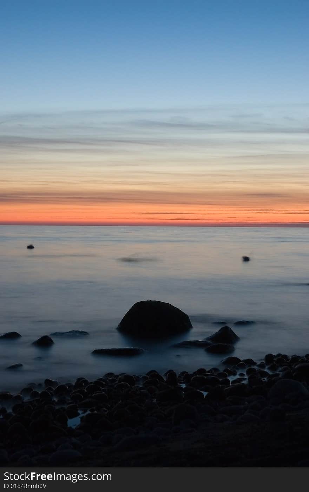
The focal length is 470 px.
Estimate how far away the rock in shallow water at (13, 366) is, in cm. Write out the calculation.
Endpoints: (6, 368), (22, 365)
Real span ≈ 37.2 cm
Span in pixels = √((22 - 6)² + (368 - 365)²) = 16 px
Depth = focal length × real span / span in pixels = 470 × 37.2 / 16 = 1092.8 cm
